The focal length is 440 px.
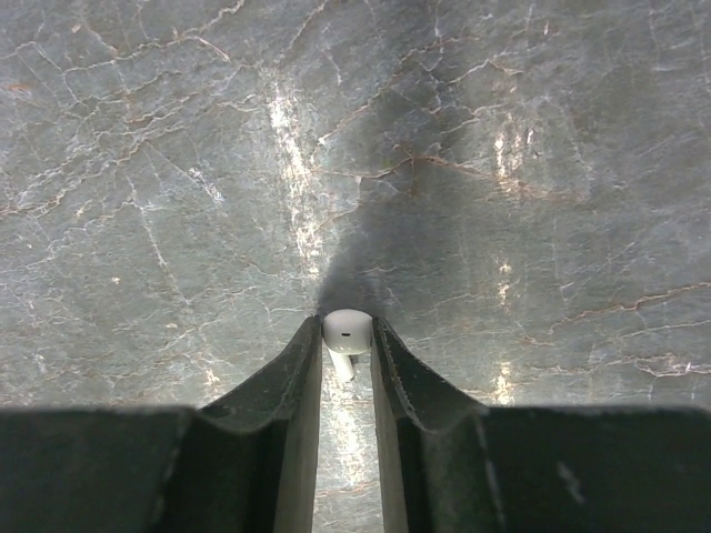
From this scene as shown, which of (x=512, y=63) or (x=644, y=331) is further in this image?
(x=644, y=331)

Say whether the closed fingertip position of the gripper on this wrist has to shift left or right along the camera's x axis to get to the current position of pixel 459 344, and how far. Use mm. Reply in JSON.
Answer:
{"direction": "right", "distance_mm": 39}

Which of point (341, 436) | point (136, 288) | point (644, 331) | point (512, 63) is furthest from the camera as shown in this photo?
point (341, 436)

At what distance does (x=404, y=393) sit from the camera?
85mm

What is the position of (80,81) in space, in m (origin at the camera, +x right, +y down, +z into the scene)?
(-0.081, -0.055, 0.128)

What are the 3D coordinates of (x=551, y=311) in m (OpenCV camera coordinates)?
(0.064, 0.014, 0.140)

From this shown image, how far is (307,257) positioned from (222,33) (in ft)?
0.226

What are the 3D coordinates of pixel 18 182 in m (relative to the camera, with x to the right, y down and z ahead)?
(-0.115, -0.029, 0.147)

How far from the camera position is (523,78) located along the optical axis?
0.363 feet

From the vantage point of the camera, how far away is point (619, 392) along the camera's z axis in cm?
15.1

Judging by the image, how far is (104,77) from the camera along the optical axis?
126 millimetres

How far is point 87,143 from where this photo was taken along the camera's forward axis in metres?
0.137

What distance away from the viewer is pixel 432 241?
0.443ft

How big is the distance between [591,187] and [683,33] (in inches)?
1.55

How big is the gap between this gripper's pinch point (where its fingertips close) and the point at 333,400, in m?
0.040

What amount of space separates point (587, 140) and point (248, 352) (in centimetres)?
13.4

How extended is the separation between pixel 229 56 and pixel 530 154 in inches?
3.43

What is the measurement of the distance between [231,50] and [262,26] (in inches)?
0.44

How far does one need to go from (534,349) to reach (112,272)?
0.504 ft

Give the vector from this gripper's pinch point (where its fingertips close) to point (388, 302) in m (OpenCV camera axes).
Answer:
(0.014, -0.009, -0.001)

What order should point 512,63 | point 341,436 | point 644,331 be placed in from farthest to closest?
point 341,436, point 644,331, point 512,63

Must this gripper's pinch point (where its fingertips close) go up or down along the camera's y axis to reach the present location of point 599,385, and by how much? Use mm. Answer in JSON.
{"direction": "down", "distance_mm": 21}

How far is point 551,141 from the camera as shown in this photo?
0.116m

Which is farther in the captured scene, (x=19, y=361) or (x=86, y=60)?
(x=19, y=361)

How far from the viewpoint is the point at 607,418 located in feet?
0.111

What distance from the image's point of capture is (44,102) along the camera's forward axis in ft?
0.435

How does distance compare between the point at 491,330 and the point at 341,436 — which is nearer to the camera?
the point at 491,330
